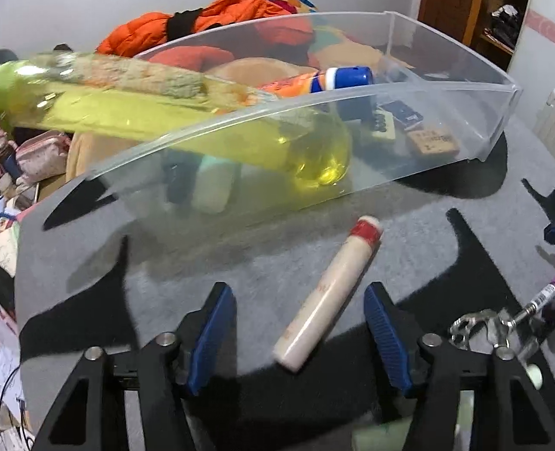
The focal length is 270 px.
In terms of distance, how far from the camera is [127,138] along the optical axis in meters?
0.094

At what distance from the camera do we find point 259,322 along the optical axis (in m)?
0.120

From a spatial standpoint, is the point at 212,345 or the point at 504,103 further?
the point at 504,103

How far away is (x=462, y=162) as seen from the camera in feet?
0.546

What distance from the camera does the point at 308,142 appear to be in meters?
0.110

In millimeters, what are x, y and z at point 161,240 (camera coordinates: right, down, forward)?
(-63, 8, 134)

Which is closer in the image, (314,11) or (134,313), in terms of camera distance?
(134,313)

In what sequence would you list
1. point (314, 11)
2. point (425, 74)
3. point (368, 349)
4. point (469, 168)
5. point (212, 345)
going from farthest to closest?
1. point (314, 11)
2. point (425, 74)
3. point (469, 168)
4. point (368, 349)
5. point (212, 345)

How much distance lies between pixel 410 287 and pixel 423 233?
36 millimetres

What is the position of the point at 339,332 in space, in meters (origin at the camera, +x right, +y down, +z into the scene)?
(0.028, 0.050, 0.114)

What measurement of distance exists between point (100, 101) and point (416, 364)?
14.7 centimetres

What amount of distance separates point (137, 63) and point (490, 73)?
22.3 centimetres

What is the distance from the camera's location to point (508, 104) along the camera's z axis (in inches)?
4.51

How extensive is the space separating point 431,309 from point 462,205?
0.259ft

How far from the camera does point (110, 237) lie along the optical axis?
0.151 metres

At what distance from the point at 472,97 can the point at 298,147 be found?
0.108 meters

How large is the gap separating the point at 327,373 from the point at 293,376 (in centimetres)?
1.5

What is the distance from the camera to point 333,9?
1459 mm

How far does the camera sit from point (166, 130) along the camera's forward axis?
0.097 meters

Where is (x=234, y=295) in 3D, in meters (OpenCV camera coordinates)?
(-0.022, 0.034, 0.127)

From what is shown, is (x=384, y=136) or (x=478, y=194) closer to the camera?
(x=384, y=136)

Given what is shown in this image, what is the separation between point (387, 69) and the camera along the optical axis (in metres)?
0.234

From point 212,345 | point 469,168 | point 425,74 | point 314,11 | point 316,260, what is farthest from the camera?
point 314,11
